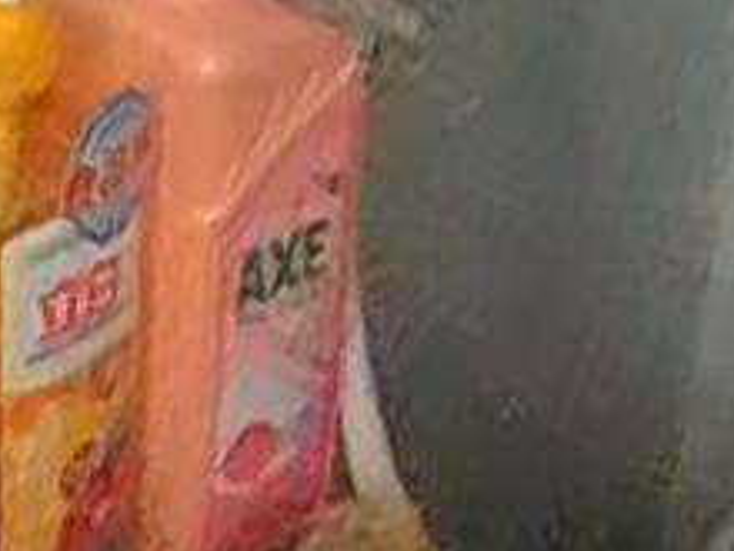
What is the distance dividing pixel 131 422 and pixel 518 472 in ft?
1.695

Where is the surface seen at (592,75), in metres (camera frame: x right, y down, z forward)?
(0.087, -0.077, 0.887)

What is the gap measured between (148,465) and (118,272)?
7.7cm

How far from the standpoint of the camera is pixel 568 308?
42.83 inches

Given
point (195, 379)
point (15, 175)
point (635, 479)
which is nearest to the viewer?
point (15, 175)

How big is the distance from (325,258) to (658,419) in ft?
1.448

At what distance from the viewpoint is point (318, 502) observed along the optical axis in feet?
2.663

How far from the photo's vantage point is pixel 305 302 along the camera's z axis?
789 mm

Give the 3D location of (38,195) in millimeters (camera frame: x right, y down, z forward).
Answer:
(-101, -25, 698)

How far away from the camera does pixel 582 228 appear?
3.409 ft

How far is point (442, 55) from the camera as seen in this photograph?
0.943 metres

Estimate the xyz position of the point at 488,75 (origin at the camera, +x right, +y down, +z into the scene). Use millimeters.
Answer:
(50, -83, 948)

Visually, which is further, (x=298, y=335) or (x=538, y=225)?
(x=538, y=225)

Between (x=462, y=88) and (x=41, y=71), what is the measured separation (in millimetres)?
302

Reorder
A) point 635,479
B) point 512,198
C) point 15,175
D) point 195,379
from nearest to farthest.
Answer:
point 15,175 < point 195,379 < point 512,198 < point 635,479

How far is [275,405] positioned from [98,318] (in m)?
0.092

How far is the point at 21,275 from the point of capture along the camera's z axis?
2.282 feet

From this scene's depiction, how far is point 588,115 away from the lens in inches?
36.43

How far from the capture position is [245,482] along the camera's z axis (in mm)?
797

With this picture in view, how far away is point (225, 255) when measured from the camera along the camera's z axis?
765 mm

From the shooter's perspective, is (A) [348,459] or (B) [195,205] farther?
(A) [348,459]

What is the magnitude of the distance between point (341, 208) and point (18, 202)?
0.439 ft

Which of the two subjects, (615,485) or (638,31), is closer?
(638,31)
